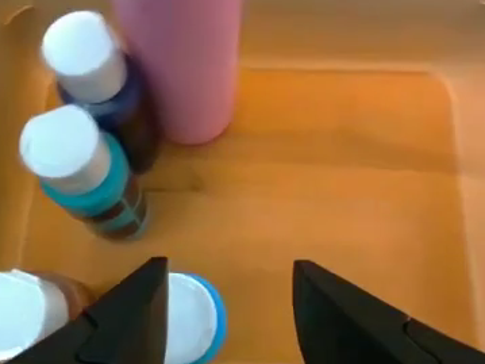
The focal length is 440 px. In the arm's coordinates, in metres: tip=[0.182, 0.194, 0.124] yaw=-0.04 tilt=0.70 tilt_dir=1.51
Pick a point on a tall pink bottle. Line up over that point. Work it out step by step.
Tall pink bottle: pixel (172, 41)
Where the gripper would land: (220, 296)
Offset right in the image ≈ -0.016 m
Offset up in the image ≈ 0.089 m
Image right, in the arm's axes = (cos(yaw), sin(yaw)) = (cos(-0.04), sin(-0.04)) = (0.999, -0.040)
Image up, in the arm's axes = (-sin(yaw), cos(yaw)) = (0.040, 0.999)
Move = offset right · image right + offset up · image up = -0.016 · (0.999, -0.040) + 0.089 · (0.040, 0.999) = (-0.012, 0.090) m
Target = tip + move = (0.182, 0.194) + (-0.012, 0.090) = (0.170, 0.284) m
Length of the move = √((-0.012)² + 0.090²) = 0.091 m
Already lined up (within 0.02 m)? 0.091 ≥ 0.02, so no
